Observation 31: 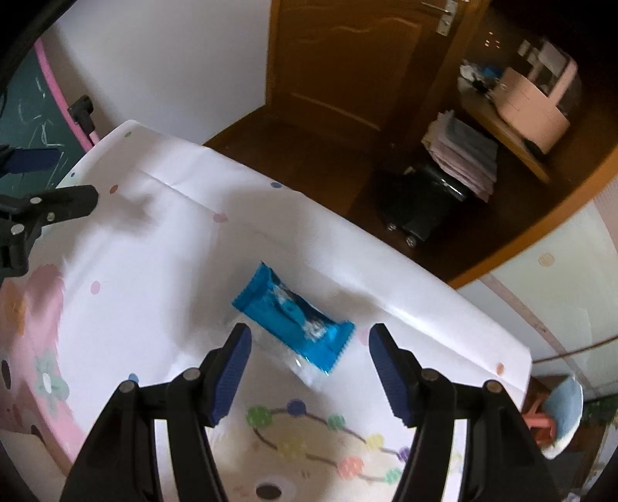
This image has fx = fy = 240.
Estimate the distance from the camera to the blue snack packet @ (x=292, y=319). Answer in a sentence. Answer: Along the camera's viewing axis, the blue snack packet @ (x=292, y=319) is 139 millimetres out.
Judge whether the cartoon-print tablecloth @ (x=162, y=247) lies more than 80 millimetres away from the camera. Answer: Yes.
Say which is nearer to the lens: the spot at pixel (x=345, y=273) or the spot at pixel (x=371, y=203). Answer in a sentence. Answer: Between the spot at pixel (x=345, y=273) and the spot at pixel (x=371, y=203), the one closer to the camera is the spot at pixel (x=345, y=273).
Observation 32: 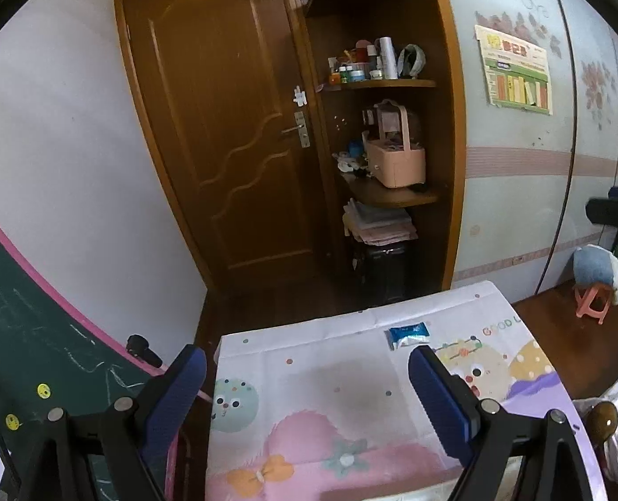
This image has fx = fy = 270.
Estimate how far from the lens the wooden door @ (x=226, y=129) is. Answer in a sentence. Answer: The distance from the camera to the wooden door @ (x=226, y=129) is 1238 millimetres.
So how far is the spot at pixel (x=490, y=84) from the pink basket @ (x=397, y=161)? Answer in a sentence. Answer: The straight-line distance between the spot at pixel (x=490, y=84) and the pink basket @ (x=397, y=161) is 473 millimetres.
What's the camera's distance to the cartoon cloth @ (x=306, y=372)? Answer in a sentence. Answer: From the lens, the cartoon cloth @ (x=306, y=372) is about 465 millimetres away.
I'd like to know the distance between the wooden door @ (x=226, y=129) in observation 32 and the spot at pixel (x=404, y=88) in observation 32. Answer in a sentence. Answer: distance from the wooden door @ (x=226, y=129) in observation 32 to the spot at pixel (x=404, y=88) in observation 32 is roughly 858 millimetres
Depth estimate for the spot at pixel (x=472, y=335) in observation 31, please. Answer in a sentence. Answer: The range from the camera to the spot at pixel (x=472, y=335) in observation 31 is 170 millimetres.
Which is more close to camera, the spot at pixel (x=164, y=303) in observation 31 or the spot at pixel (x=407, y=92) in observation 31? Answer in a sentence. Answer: Between the spot at pixel (x=164, y=303) in observation 31 and the spot at pixel (x=407, y=92) in observation 31, the one more in the foreground is the spot at pixel (x=164, y=303) in observation 31.
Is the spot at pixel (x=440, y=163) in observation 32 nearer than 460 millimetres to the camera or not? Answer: No.
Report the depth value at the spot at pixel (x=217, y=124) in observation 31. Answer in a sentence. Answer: Measured from the camera, the spot at pixel (x=217, y=124) in observation 31 is 1001 millimetres away.
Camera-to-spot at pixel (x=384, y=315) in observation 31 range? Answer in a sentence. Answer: The camera is separated from the spot at pixel (x=384, y=315) in observation 31 by 167 millimetres.
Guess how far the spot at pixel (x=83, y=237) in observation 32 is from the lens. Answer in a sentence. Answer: The spot at pixel (x=83, y=237) in observation 32 sits 684 millimetres from the camera.
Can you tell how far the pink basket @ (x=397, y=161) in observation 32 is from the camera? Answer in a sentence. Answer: The estimated depth of the pink basket @ (x=397, y=161) in observation 32 from the camera is 925 millimetres.
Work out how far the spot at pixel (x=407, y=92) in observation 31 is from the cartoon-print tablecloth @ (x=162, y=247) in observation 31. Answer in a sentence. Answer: The straight-line distance between the spot at pixel (x=407, y=92) in observation 31 and the cartoon-print tablecloth @ (x=162, y=247) in observation 31 is 1120 millimetres.
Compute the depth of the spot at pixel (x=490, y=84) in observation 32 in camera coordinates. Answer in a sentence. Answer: The spot at pixel (x=490, y=84) in observation 32 lies at roughly 628 millimetres from the camera.
